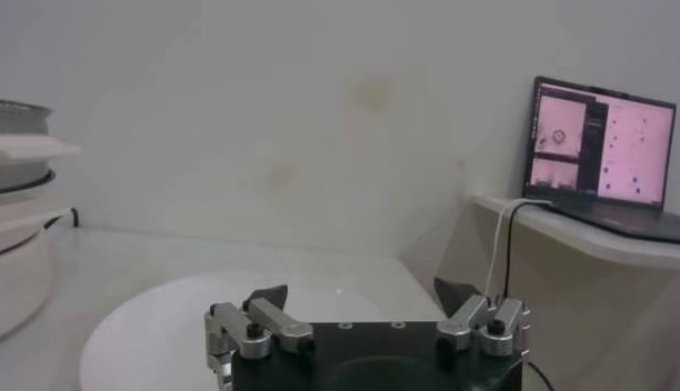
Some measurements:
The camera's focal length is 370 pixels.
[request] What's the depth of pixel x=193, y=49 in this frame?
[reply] 0.65 meters
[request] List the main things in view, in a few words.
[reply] gripper, laptop, shelf, cables, white wall, round white surface
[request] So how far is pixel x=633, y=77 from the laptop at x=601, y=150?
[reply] 0.18 meters
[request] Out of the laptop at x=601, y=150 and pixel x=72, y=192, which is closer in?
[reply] pixel x=72, y=192
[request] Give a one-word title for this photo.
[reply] Workspace
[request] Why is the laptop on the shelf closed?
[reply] The laptop isn't closed; it is open with its screen lit.
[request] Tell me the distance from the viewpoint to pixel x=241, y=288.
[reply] 0.50 meters
